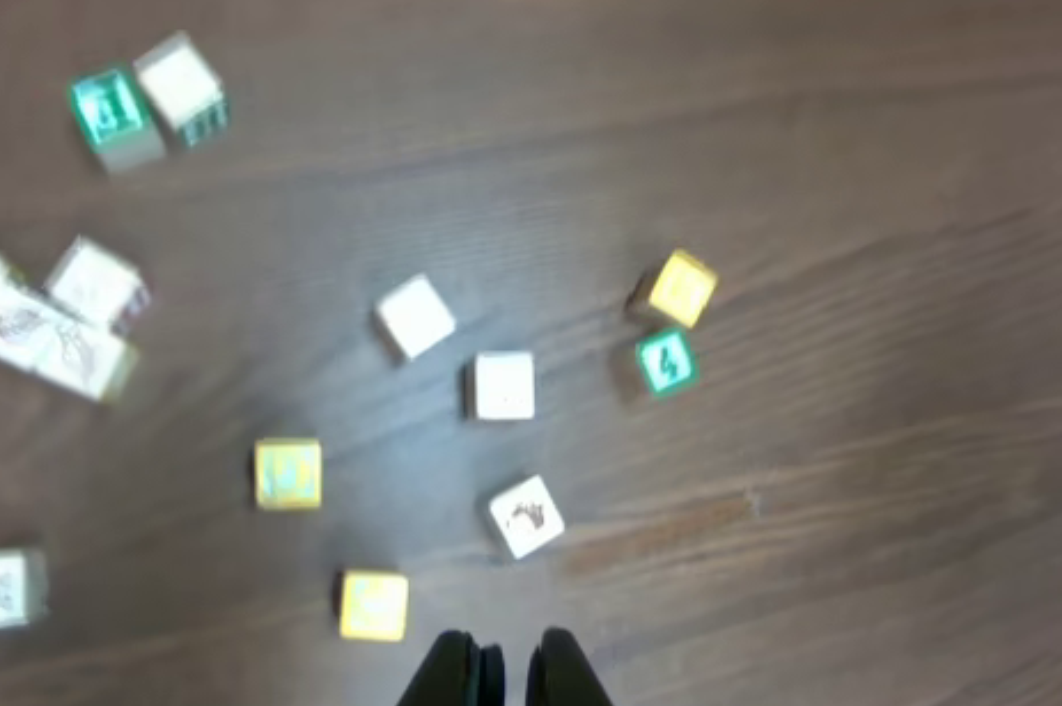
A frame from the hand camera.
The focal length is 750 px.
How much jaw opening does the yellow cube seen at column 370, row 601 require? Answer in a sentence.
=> I'd estimate 2.9 centimetres.
